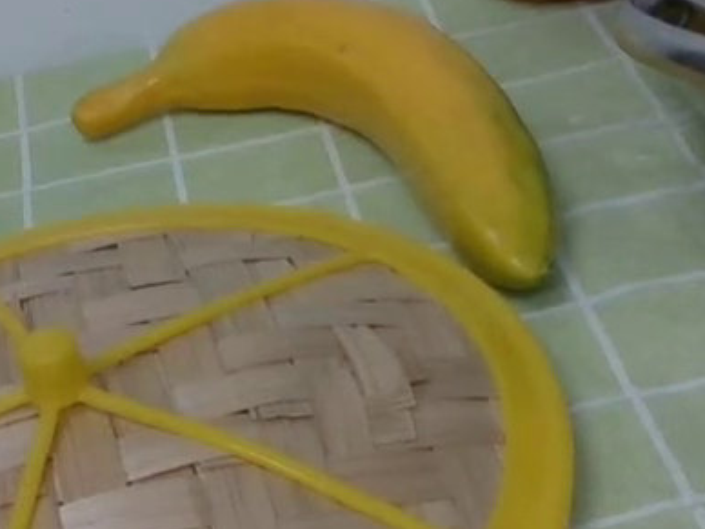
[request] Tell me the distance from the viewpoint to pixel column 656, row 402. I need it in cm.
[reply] 37 centimeters
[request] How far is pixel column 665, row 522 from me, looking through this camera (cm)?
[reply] 34 centimeters
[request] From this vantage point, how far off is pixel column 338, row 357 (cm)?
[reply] 37 centimeters
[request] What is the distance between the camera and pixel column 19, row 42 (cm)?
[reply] 54 centimeters
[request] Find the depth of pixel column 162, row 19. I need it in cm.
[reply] 55 centimeters
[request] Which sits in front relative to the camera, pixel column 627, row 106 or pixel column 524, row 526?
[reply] Pixel column 524, row 526
